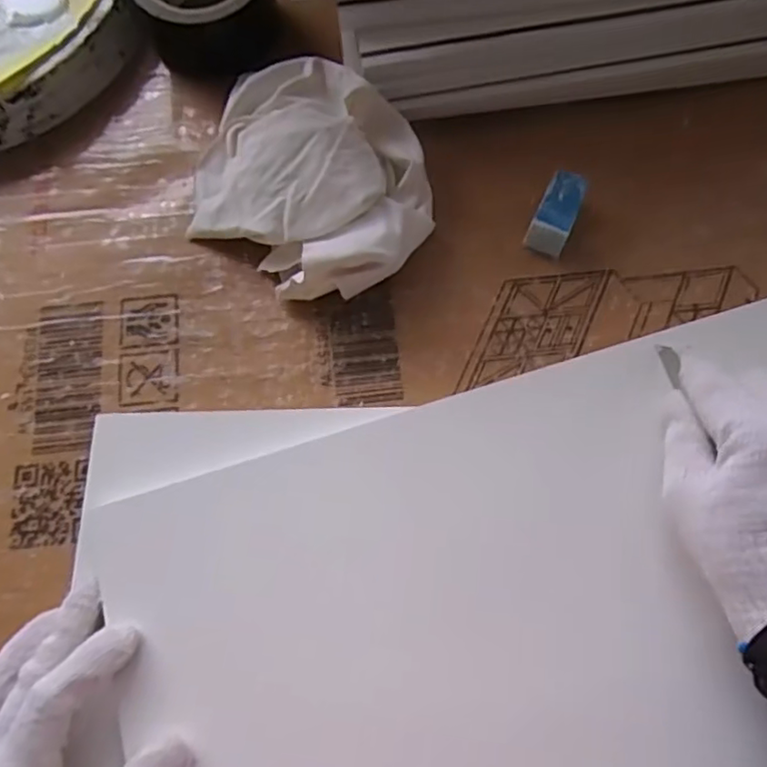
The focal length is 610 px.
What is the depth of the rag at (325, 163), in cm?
41.1
